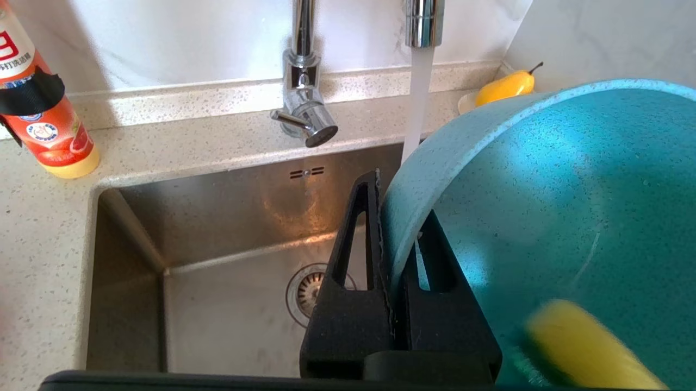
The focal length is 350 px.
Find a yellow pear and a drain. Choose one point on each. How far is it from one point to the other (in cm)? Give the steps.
Yellow pear: pixel (515, 84), depth ≈ 50.9 cm
Drain: pixel (305, 281), depth ≈ 58.1 cm
Gap in the image plane ≈ 43.6 cm
Depth gap = 58.1 - 50.9 = 7.2 cm
Total distance = √(gap in the image plane² + depth gap²) = √(43.6² + 7.2²) = 44.2 cm
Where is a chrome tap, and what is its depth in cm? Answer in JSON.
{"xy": [308, 124], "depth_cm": 40.6}
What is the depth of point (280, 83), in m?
0.49
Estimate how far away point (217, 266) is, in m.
0.58
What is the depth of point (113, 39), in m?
0.40
